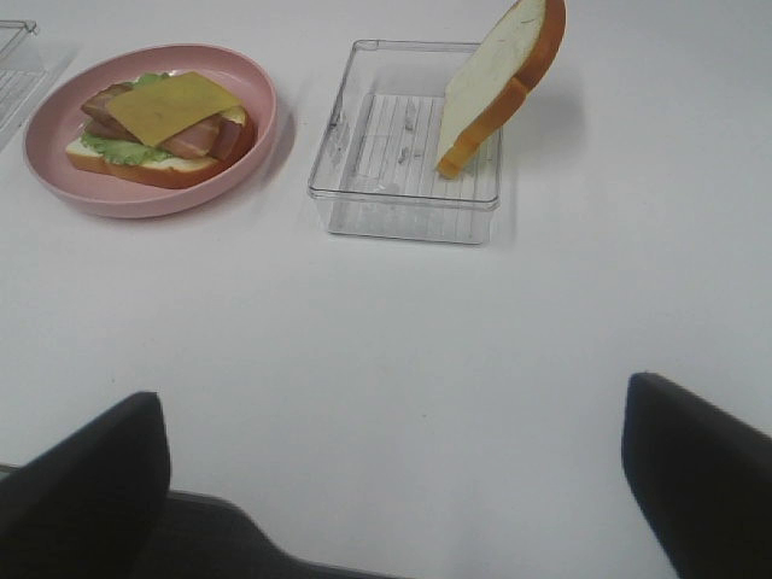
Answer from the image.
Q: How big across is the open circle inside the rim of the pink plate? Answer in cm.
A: 19.6
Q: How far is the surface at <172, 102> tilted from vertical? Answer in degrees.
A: 82
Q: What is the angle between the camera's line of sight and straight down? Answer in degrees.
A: 36
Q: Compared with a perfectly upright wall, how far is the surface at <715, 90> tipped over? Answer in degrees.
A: 90
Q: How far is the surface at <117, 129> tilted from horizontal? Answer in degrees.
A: 25
